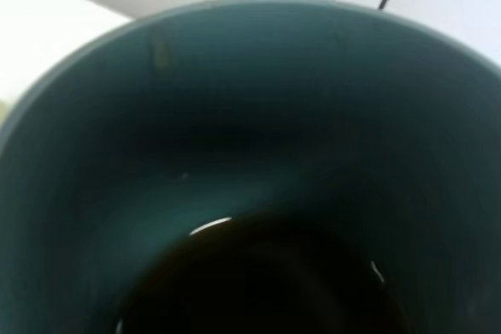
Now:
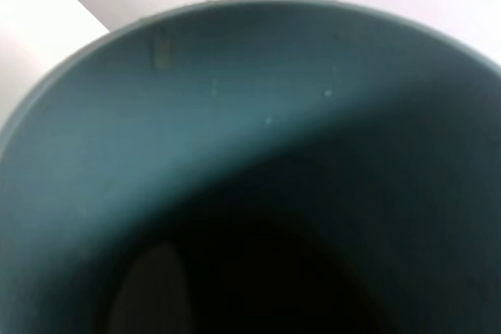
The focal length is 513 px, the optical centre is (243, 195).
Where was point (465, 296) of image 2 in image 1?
on the gripper
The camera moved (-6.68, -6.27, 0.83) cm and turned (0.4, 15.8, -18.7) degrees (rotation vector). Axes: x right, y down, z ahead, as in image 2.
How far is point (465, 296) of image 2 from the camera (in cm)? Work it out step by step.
Same point in image 1: it moves with the camera, so can't triangulate
Depth by eye ≈ 10.4 cm
